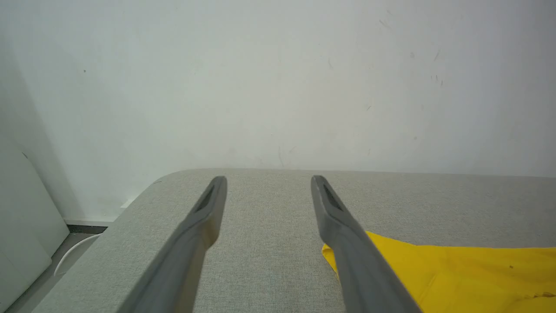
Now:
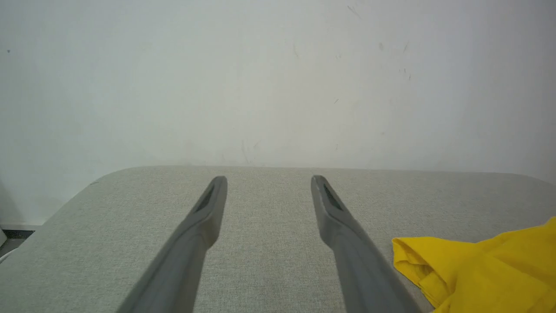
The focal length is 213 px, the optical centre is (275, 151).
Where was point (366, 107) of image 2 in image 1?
[398, 113]
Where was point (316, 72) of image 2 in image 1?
[349, 81]
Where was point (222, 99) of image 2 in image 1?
[262, 109]
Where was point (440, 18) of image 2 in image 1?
[470, 25]
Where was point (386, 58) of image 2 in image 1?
[417, 66]
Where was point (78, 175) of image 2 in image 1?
[134, 177]
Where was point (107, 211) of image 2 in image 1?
[175, 204]
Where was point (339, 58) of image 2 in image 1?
[371, 68]
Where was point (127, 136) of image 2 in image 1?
[179, 142]
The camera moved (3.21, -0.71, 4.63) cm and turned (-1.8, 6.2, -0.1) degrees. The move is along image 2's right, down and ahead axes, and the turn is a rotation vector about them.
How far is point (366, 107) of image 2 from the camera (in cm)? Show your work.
Match in image 1: (398, 113)
Lens distortion: small
With the camera's turn undone = (398, 113) rotated by (1.8, -6.2, 0.1) degrees = (370, 108)
Disparity in x = 370 - 366 = 4 px, too small to triangulate
Depth ~ 55.2 cm
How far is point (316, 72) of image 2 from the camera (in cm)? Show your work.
Match in image 1: (349, 81)
Lens distortion: small
With the camera's turn undone = (349, 81) rotated by (1.8, -6.2, 0.1) degrees = (325, 76)
Disparity in x = 325 - 316 = 9 px, too small to triangulate
Depth ~ 50.2 cm
